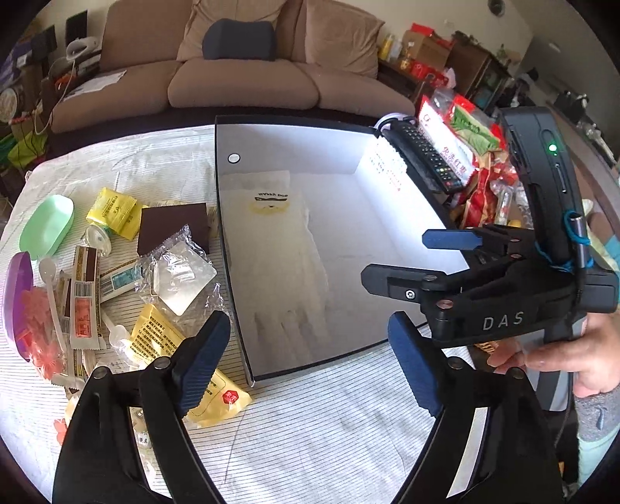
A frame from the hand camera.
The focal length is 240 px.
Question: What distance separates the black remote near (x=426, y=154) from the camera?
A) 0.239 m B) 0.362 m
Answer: B

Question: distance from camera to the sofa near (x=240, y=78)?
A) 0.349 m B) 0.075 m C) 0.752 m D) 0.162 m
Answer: C

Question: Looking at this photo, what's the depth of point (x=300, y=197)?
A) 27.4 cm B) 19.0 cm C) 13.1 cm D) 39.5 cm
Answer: D

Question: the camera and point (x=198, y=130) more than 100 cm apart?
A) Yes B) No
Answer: B

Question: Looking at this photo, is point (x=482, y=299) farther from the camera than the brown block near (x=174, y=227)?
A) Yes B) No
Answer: B

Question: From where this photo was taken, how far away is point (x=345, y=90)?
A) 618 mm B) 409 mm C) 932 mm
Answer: C

